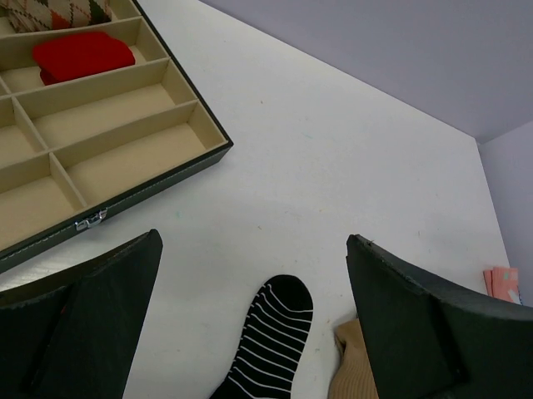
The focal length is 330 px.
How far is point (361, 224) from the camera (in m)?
0.501
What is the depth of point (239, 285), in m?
0.370
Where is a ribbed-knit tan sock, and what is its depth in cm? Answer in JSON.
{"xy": [352, 382], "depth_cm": 37.6}
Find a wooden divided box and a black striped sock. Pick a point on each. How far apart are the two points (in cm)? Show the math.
Wooden divided box: pixel (93, 145), depth ≈ 31.3 cm
Black striped sock: pixel (280, 313), depth ≈ 37.6 cm
Gap across the image ≈ 26.0 cm
Depth gap = 37.6 - 31.3 = 6.3 cm
Total distance = √(gap across the image² + depth gap²) = √(26.0² + 6.3²) = 26.8 cm
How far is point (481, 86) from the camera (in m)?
0.642
